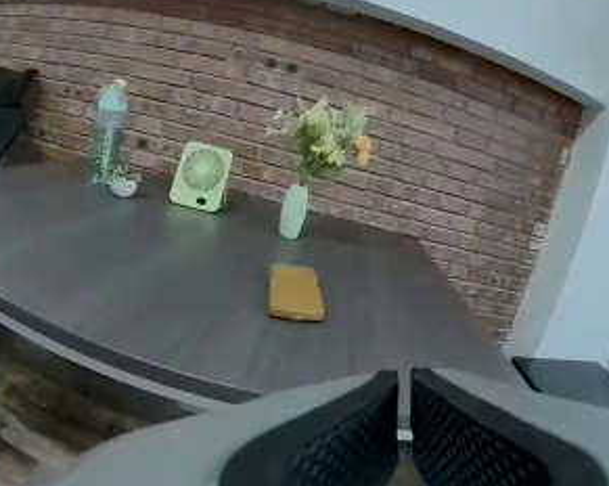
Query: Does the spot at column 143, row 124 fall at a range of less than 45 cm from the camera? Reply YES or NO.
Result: NO
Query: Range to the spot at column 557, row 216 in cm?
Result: 90.9
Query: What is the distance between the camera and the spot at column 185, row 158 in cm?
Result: 83.6
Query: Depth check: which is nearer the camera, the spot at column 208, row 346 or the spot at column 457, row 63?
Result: spot at column 208, row 346
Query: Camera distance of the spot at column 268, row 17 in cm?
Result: 92.6
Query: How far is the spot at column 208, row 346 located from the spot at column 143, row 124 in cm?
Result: 99.9
